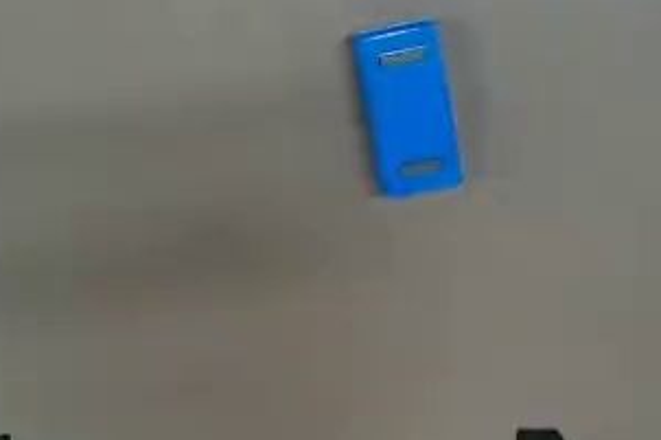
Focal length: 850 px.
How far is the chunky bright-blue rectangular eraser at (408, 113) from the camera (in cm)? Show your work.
Real size ≈ 10.8 cm
Edges: (394, 27), (422, 193)
Size in pixels = √((422 − 394)² + (193 − 27)²) = 168 px
Distance = focal length × real size / size in pixels = 850 × 10.8 / 168 = 54.6 cm
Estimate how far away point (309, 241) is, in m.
0.587
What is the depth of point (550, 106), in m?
0.565
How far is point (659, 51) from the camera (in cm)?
55.6
